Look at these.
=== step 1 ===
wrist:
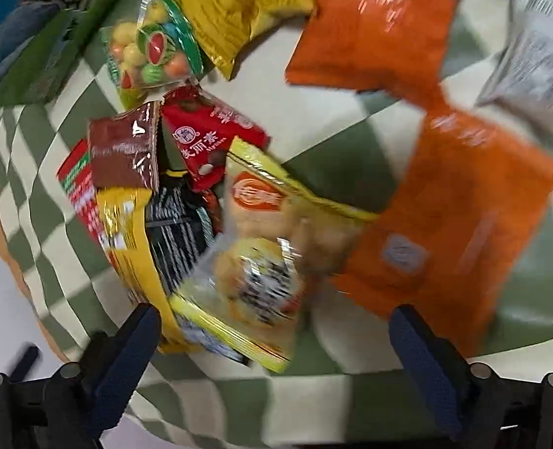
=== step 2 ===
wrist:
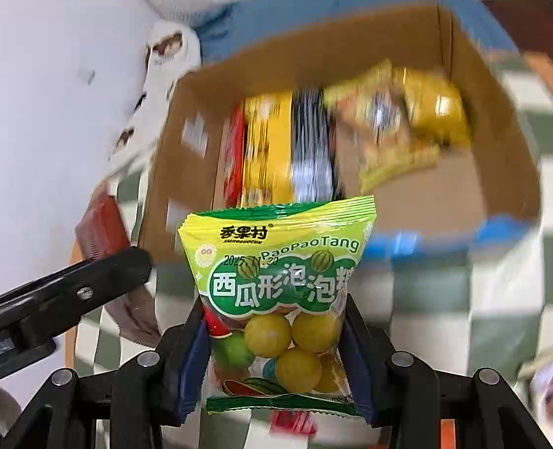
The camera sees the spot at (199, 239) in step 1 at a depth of 189 millimeters.
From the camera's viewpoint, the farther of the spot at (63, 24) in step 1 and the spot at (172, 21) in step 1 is the spot at (63, 24) in step 1.
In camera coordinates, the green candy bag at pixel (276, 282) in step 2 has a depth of 89 millimeters.
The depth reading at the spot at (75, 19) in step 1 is 181 millimeters.
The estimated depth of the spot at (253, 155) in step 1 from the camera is 161 millimeters.
